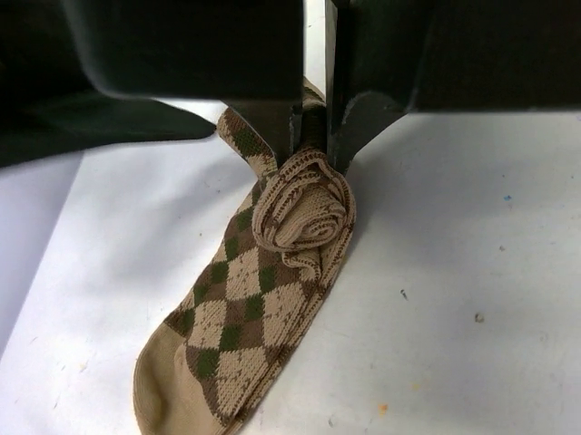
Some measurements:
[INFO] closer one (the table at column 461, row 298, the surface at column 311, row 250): the table at column 461, row 298
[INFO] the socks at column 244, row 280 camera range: 17.4 centimeters
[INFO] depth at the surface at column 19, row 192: 54.6 centimeters
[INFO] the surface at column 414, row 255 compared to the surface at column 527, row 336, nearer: the surface at column 527, row 336
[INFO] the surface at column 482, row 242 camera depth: 11.9 centimeters
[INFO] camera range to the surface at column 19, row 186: 54.7 centimeters
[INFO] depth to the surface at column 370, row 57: 4.5 centimeters
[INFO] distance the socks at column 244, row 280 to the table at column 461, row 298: 9.8 centimeters
